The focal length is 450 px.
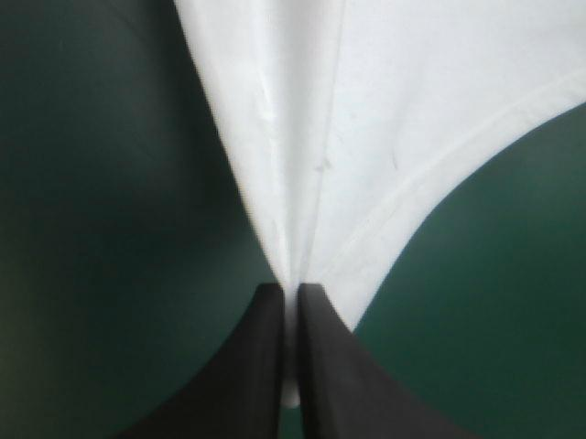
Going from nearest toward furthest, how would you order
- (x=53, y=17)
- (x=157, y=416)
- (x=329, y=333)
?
1. (x=157, y=416)
2. (x=329, y=333)
3. (x=53, y=17)

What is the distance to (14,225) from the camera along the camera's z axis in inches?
9.55

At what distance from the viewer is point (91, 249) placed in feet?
0.829

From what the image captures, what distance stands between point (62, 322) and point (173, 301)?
5.8cm

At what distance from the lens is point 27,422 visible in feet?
0.810

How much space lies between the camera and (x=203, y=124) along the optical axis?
266 millimetres

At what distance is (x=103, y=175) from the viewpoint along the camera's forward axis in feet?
0.837

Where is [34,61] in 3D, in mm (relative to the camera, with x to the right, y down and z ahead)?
(-137, -73, 246)

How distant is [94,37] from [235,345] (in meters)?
0.227

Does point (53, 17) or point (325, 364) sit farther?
point (53, 17)

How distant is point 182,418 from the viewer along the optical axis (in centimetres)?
6.2

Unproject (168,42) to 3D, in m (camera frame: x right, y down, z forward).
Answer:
(-0.069, -0.089, 0.261)

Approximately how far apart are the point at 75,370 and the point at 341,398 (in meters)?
0.232

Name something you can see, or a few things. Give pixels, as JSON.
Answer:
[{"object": "white T-shirt", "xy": [366, 136]}]

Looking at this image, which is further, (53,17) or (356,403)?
(53,17)

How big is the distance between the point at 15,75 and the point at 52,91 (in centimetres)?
1.9

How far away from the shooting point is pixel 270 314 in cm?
9.8

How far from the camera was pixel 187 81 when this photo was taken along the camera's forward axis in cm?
26.3
